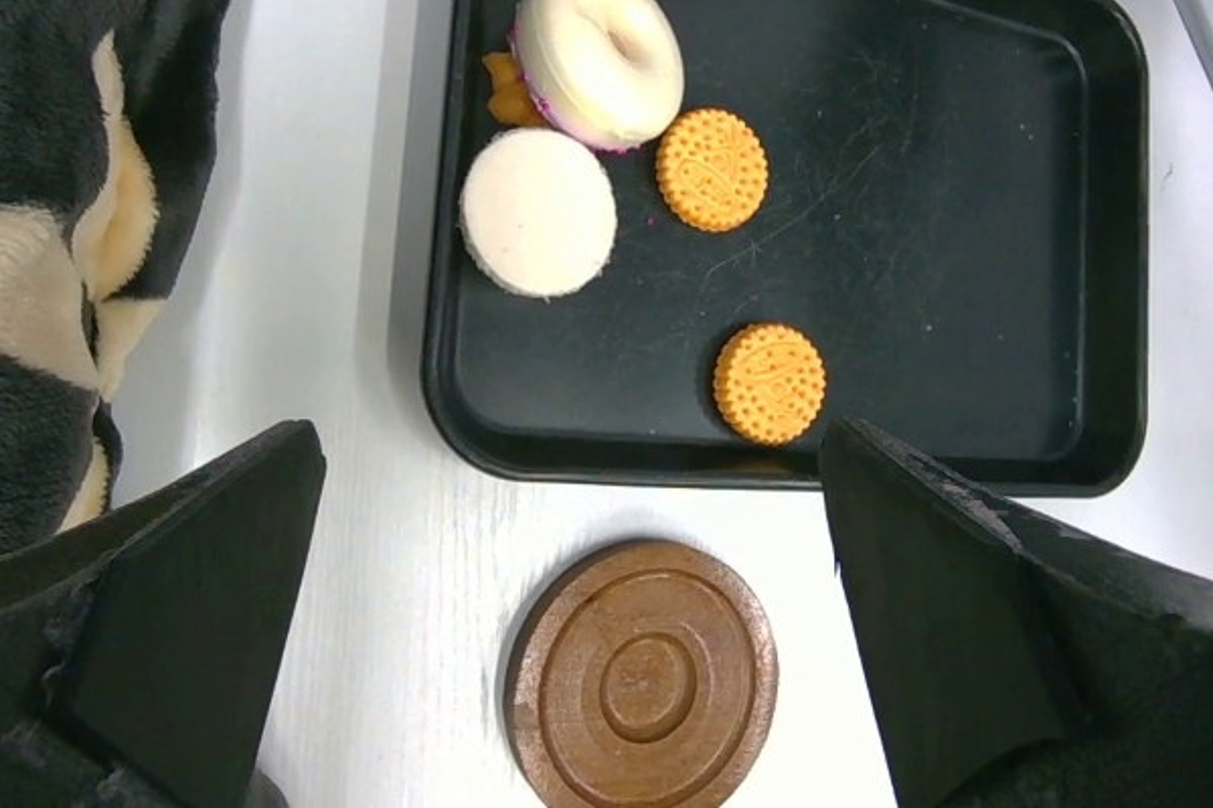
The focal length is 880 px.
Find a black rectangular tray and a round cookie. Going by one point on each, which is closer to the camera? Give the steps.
Black rectangular tray: pixel (928, 69), depth: about 40.4 cm
Round cookie: pixel (766, 387), depth: about 34.8 cm
Comparison: 34.8 < 40.4
Answer: round cookie
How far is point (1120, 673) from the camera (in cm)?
6.8
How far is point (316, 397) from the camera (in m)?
0.30
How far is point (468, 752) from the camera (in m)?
0.31
